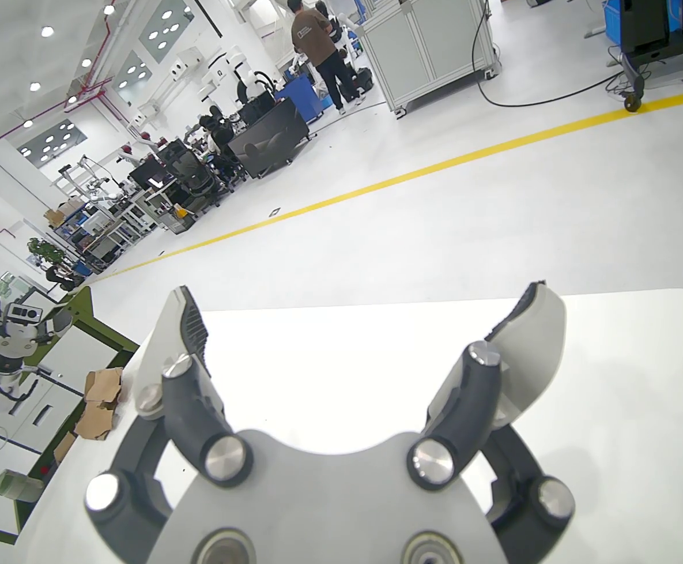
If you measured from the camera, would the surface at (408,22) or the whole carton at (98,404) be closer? the whole carton at (98,404)
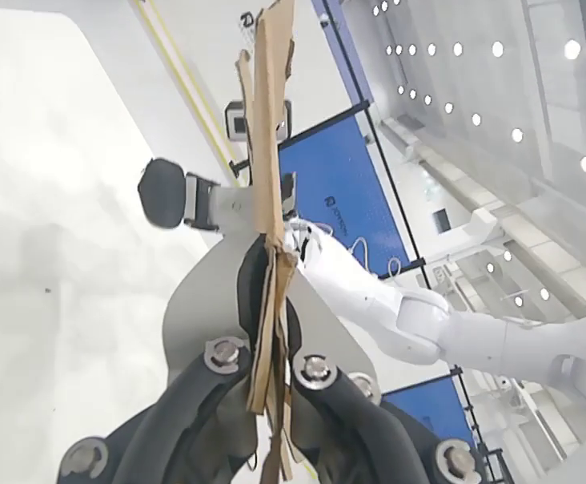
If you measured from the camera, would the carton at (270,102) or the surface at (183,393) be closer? the surface at (183,393)
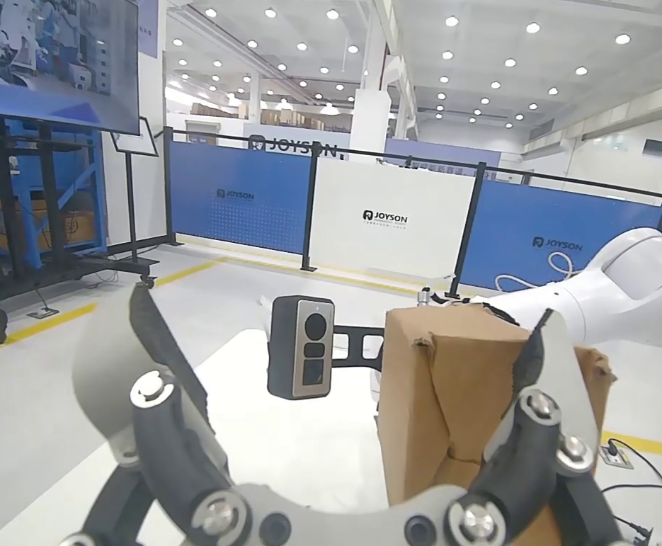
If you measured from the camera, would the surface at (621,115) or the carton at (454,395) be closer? the carton at (454,395)
